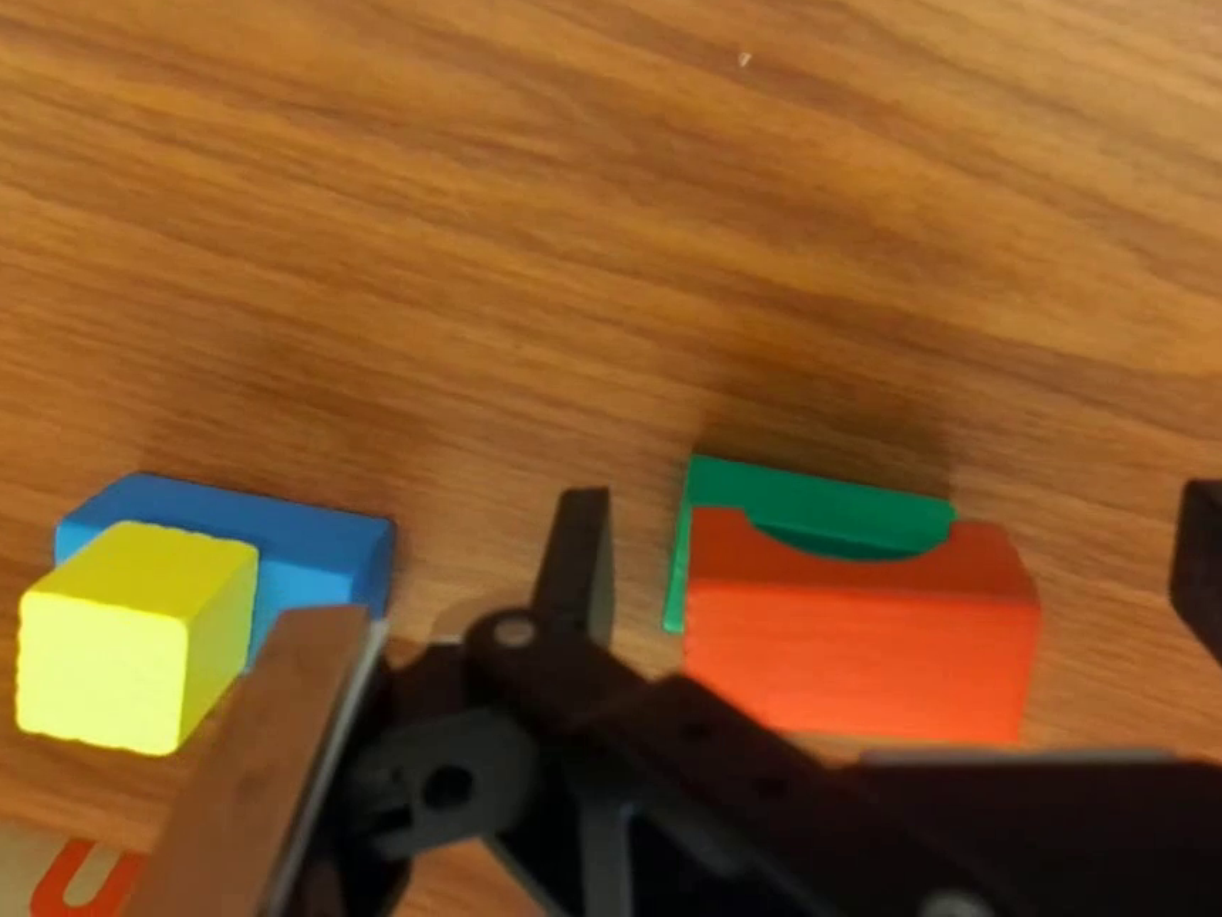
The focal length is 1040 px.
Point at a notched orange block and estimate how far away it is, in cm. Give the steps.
Pixel: (851, 649)
Endpoints: (687, 614), (1037, 636)
Apparent size = √((1037 − 687)² + (636 − 614)²) = 351 px
Actual size ≈ 6.3 cm
Depth = focal length × actual size ÷ apparent size = 1040 × 6.3 ÷ 351 = 18.7 cm
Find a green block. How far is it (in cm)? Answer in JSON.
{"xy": [839, 521], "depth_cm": 21.4}
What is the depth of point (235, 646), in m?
0.206
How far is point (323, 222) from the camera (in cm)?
21.9
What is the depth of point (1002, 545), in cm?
20.0
